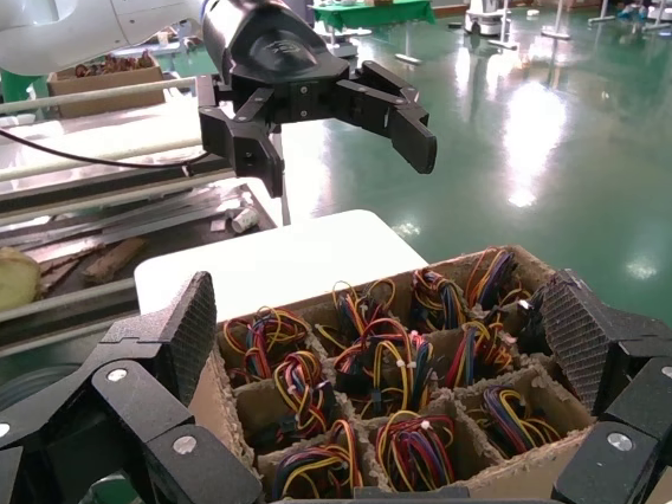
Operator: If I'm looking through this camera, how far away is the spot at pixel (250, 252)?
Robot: roughly 1154 mm
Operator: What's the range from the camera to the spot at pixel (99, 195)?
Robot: roughly 1351 mm
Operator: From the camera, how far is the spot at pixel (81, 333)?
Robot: roughly 1554 mm
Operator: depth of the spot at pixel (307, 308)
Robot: roughly 559 mm
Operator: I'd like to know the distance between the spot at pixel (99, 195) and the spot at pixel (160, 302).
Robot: roughly 494 mm
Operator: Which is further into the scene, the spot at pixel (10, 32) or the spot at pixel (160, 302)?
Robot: the spot at pixel (160, 302)
